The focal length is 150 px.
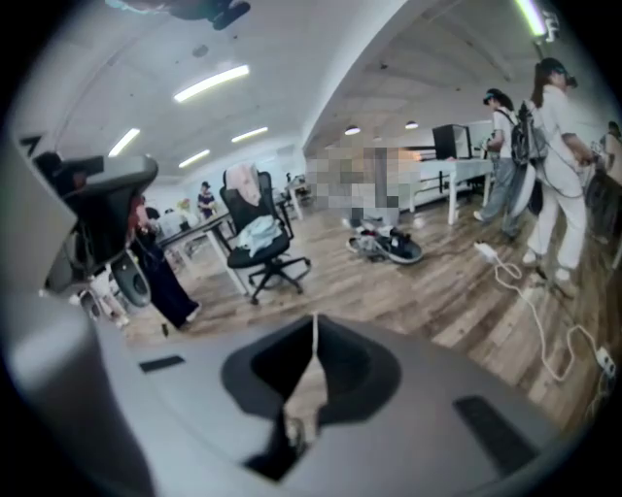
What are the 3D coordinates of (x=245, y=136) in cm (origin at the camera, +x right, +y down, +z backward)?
(-245.6, -381.1, -408.1)

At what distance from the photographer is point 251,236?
3.386 feet

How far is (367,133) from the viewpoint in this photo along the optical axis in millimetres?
4738

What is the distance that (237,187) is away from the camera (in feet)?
3.912

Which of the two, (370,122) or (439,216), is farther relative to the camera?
(370,122)

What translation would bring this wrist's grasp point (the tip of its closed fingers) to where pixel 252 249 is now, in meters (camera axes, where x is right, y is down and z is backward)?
(-0.448, -0.018, -0.885)

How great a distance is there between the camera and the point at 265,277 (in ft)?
4.223

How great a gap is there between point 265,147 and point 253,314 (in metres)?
5.505

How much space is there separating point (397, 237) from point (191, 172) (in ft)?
22.122

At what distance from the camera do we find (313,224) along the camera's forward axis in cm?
276.4

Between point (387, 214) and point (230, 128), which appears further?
point (230, 128)

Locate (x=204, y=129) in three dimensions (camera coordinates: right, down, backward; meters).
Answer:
(-3.779, -3.942, -3.414)

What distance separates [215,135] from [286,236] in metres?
5.658

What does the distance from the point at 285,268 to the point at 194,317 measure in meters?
1.118

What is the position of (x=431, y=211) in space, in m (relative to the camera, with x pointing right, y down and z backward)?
(1.831, -0.537, -1.898)

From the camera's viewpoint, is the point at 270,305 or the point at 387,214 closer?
the point at 270,305

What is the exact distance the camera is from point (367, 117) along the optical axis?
4370 mm

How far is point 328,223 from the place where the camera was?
2.602 meters

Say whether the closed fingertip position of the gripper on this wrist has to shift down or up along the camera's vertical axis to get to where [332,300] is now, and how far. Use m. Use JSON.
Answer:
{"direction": "down", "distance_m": 0.356}

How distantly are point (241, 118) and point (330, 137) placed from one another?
11.010ft

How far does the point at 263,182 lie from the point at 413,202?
219.1 centimetres

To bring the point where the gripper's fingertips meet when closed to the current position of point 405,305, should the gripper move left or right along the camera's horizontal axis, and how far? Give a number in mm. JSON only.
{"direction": "right", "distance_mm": 581}

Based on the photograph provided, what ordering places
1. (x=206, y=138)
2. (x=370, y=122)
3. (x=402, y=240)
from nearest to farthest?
(x=402, y=240) → (x=206, y=138) → (x=370, y=122)

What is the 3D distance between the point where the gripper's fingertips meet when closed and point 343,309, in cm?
93.0

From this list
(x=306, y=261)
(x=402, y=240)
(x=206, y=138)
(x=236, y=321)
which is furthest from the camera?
(x=206, y=138)

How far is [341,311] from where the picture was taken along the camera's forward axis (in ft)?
3.028

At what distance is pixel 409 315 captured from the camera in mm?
729
